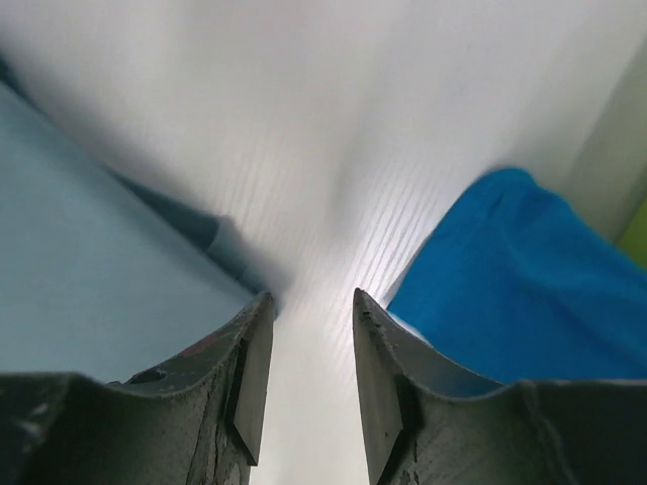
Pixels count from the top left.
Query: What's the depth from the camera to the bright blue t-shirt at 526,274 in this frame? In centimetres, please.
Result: 18.3
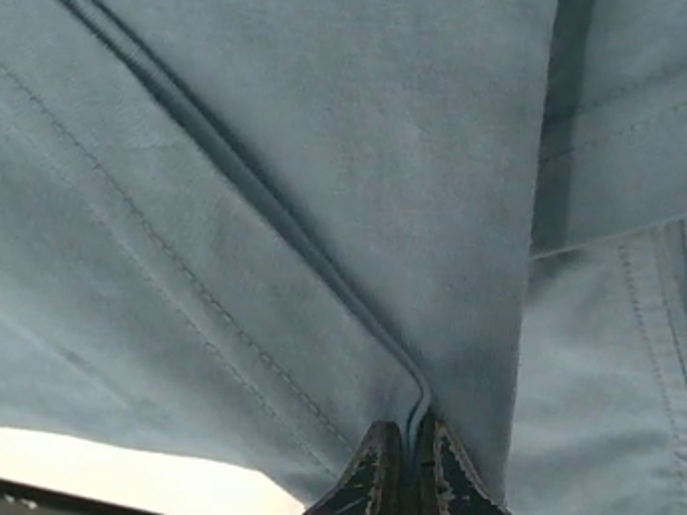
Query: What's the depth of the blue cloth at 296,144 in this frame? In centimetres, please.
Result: 15.7
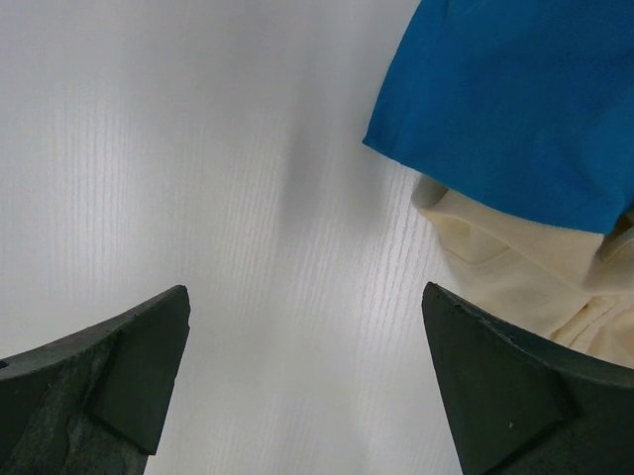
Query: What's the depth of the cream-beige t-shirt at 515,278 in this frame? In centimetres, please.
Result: 17.7
